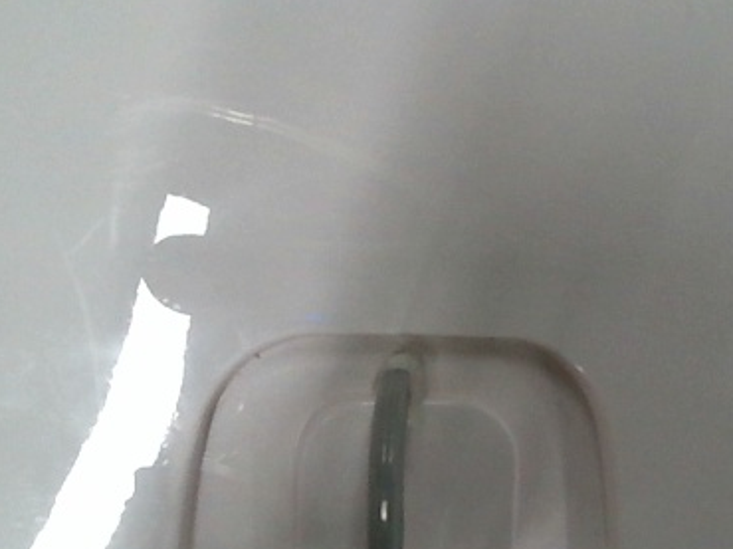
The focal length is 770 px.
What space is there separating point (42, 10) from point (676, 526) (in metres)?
0.181

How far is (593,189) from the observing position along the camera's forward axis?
0.568 feet

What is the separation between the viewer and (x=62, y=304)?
0.573ft

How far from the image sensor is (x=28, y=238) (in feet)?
0.563

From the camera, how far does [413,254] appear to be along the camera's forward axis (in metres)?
0.176

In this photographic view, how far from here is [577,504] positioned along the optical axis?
182mm

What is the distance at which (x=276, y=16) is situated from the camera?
0.169m

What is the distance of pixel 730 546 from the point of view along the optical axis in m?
0.176

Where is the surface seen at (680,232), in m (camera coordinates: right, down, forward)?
(0.073, -0.010, 0.173)

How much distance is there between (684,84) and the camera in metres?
0.169

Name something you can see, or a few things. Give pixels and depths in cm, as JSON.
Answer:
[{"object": "handle", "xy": [385, 494], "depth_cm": 14.8}]

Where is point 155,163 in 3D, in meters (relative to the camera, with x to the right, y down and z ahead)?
(-0.045, -0.024, 0.172)

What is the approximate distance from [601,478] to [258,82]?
0.121 metres

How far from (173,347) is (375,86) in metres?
0.074

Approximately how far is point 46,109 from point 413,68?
0.077 m
